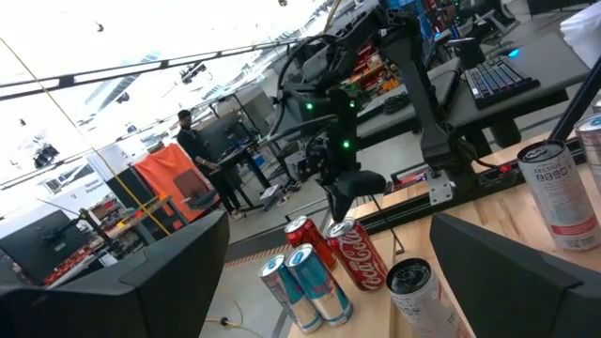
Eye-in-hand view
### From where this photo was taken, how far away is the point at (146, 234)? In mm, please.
4140 mm.

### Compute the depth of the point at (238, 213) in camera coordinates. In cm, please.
485.6 cm.

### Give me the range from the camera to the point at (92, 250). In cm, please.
291.6 cm.

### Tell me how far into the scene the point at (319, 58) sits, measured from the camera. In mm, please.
449 mm.

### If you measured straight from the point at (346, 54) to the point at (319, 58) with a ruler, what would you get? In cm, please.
3.9 cm.

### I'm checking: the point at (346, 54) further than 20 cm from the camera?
Yes.

